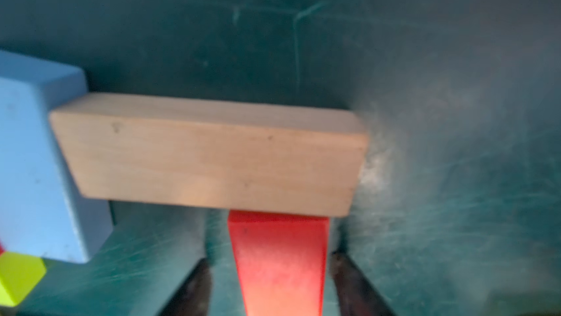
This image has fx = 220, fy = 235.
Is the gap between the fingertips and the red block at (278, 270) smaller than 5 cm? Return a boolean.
true
